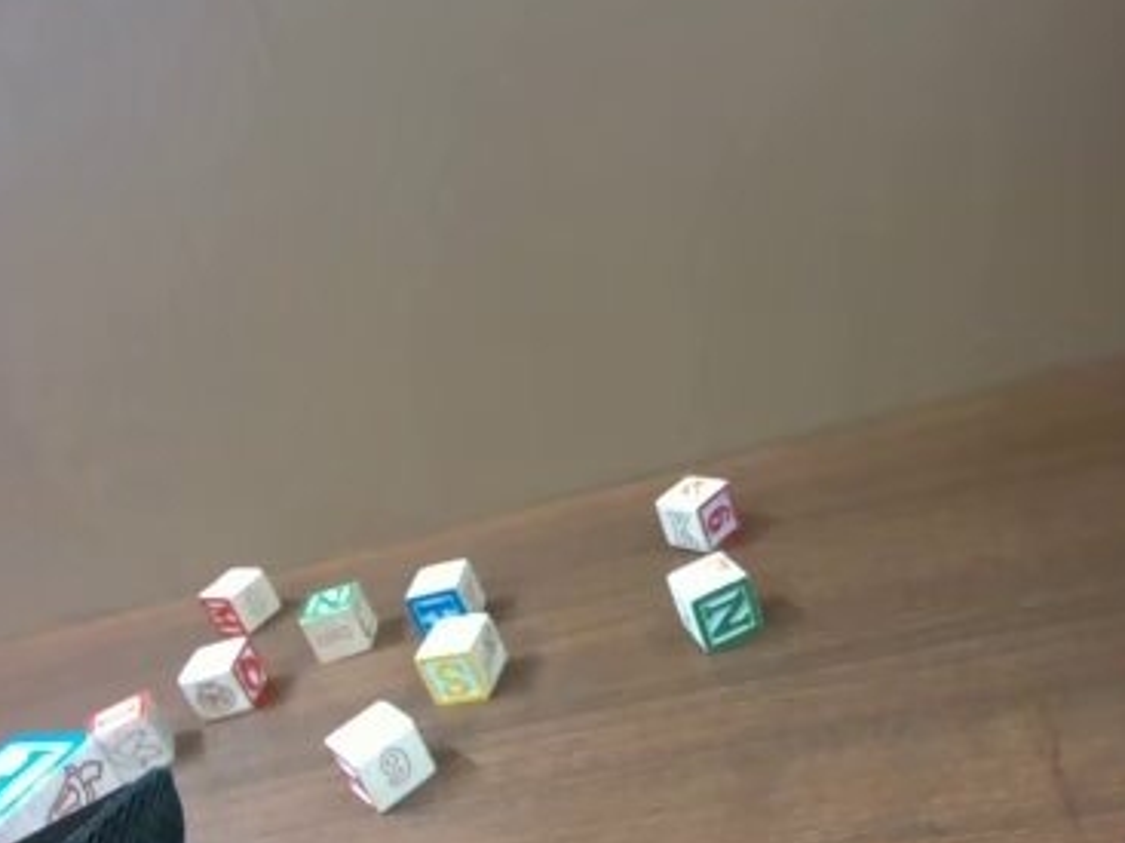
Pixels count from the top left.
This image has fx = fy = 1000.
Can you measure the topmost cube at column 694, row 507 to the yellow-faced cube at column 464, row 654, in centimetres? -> 14.3 centimetres.
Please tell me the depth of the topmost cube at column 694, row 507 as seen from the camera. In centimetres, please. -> 52.9 centimetres.
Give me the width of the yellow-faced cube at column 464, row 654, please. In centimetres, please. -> 4.1 centimetres.
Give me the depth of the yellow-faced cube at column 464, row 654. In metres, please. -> 0.465 metres.
